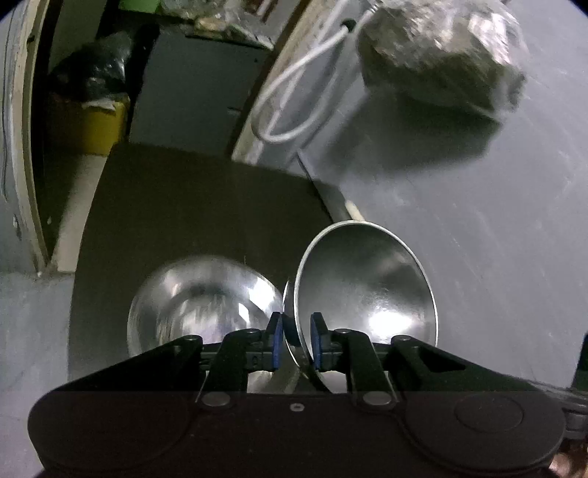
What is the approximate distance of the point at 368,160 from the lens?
21.74 inches

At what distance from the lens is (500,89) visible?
0.240 m

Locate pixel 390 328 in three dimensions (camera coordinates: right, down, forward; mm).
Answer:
(74, 60, 202)

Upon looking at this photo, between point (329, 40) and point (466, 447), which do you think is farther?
point (329, 40)

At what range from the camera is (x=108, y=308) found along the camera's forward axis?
21.8 centimetres

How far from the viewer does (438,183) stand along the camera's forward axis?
0.412 metres

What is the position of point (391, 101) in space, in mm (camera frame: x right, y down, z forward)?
(201, -320, 494)

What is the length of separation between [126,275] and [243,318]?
13.5cm

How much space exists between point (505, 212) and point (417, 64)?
247 mm

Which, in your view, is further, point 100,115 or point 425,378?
point 100,115

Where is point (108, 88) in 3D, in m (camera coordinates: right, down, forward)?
(-1.003, -0.874, 1.005)

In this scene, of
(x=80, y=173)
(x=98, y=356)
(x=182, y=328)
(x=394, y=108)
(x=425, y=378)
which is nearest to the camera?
(x=425, y=378)

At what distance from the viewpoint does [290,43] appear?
1.883 ft

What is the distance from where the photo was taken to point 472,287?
35.5 centimetres

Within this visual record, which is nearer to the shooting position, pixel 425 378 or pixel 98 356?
pixel 425 378

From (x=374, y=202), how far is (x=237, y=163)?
0.281 meters

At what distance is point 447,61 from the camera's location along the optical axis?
0.845ft

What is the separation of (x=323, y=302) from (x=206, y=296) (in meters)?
0.140

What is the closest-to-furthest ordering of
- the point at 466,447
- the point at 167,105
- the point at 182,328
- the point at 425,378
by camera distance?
the point at 466,447
the point at 425,378
the point at 182,328
the point at 167,105

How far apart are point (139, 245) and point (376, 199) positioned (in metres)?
0.433

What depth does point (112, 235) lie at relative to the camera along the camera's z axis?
0.269 meters

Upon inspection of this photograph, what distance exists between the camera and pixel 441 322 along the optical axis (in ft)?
1.293

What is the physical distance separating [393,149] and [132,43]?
5.206 ft
